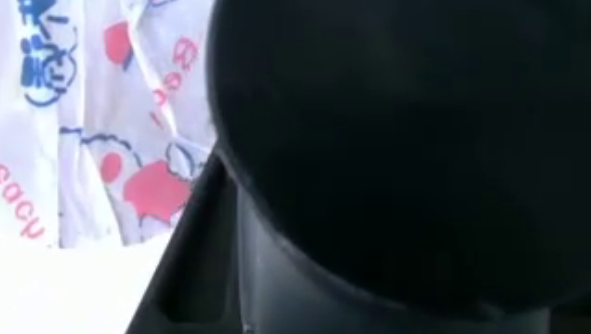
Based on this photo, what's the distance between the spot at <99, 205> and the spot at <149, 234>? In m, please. Looks like 0.039 m.
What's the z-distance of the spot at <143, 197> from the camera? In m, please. It's about 0.345 m away.
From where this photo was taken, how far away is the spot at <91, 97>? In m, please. About 0.359 m from the camera.
